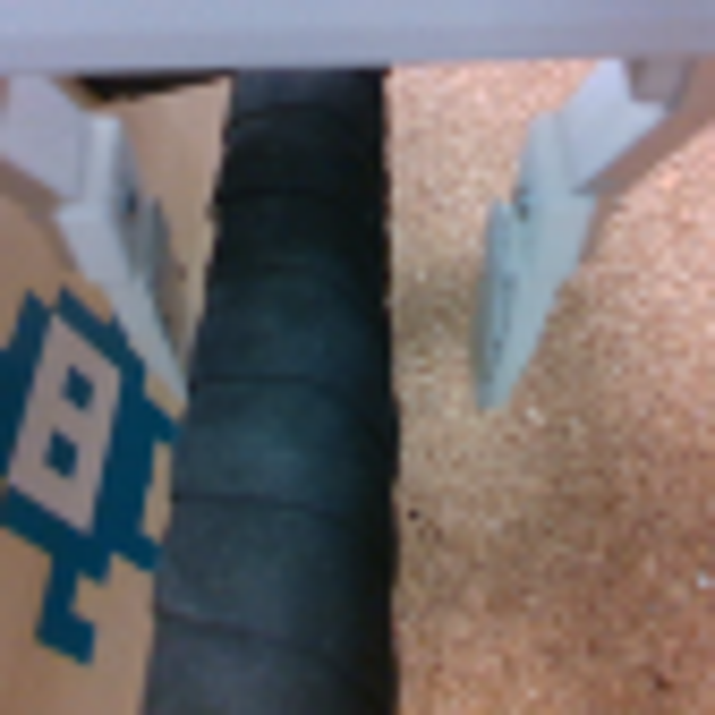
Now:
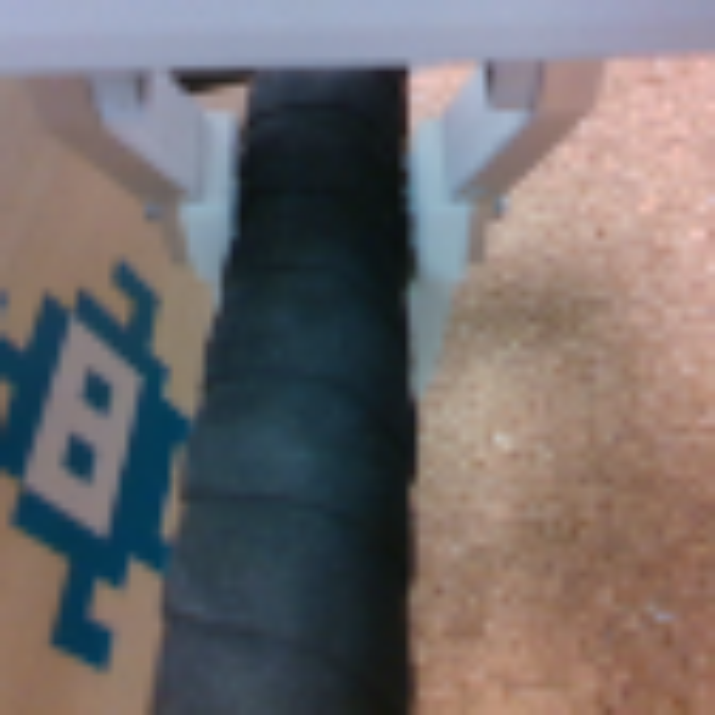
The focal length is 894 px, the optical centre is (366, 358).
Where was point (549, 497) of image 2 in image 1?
[584, 472]
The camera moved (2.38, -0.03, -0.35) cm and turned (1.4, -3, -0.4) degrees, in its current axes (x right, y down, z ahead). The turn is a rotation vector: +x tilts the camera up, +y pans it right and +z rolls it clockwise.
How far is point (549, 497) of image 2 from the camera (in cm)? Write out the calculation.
Match in image 1: (584, 472)
Lens distortion: small
Corrected for the turn = (584, 472) rotated by (-1.4, 3, 0.4) degrees = (634, 498)
Shift in x = 634 − 549 = 85 px
Pixels from centre = 634 − 366 = 268 px
Depth = (focal length × move right − pixels from centre × move ahead) ÷ shift = (894 × 2.38 − 268 × (-0.35)) ÷ 85 = (2127.72 − (-93.8)) ÷ 85 = 2221.52 ÷ 85 = 26.1 cm
